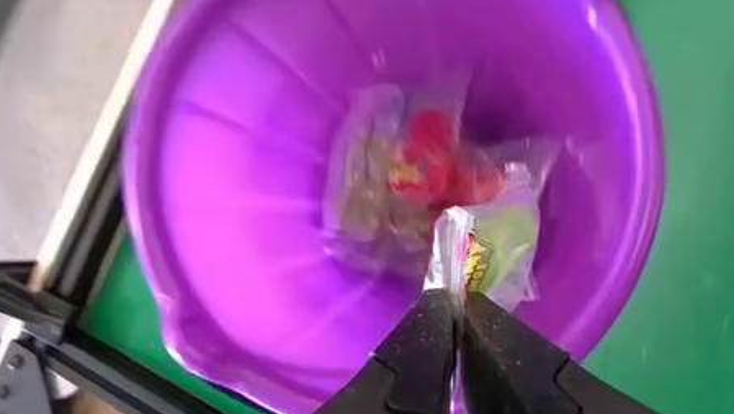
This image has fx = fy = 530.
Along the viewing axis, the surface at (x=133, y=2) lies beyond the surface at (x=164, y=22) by 978 millimetres.
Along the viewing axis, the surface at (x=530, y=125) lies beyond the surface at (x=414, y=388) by 159 millimetres.
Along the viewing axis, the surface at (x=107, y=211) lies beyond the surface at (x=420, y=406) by 264 millimetres.
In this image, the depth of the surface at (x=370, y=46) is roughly 231 millimetres.
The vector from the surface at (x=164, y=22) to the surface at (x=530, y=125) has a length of 223 millimetres.
